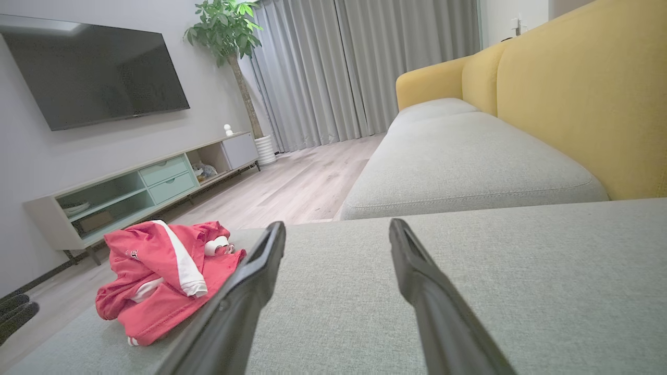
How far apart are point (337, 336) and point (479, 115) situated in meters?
1.34

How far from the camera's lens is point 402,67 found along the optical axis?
3.23 meters

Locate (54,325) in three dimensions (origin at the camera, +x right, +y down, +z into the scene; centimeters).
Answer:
(-126.5, 52.9, 109.0)

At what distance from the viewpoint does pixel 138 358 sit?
280mm

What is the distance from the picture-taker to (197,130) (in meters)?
2.79

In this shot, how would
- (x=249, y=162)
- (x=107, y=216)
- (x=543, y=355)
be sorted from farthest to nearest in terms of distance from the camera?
(x=249, y=162), (x=107, y=216), (x=543, y=355)

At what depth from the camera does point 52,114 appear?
1593 millimetres

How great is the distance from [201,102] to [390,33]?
2.38 m

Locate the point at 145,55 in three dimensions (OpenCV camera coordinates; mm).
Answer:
(-1680, -1363, 2211)

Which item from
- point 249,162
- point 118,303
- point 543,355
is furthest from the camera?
point 249,162

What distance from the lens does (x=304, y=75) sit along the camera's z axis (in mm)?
3596

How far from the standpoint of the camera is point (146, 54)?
2221mm

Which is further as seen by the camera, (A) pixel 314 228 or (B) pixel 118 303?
(A) pixel 314 228

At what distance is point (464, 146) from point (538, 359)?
686 mm

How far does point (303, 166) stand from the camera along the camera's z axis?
9.336 ft

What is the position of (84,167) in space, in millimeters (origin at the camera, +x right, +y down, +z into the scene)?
(-1827, -303, 1816)

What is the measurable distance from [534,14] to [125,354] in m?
2.25

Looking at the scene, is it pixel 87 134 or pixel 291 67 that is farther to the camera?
pixel 291 67

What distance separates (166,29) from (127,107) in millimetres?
1070

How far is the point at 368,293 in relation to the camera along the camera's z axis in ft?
0.90

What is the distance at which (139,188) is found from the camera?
1.92 m

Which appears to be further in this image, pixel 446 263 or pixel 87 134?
pixel 87 134

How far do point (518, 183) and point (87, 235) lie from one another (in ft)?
7.55
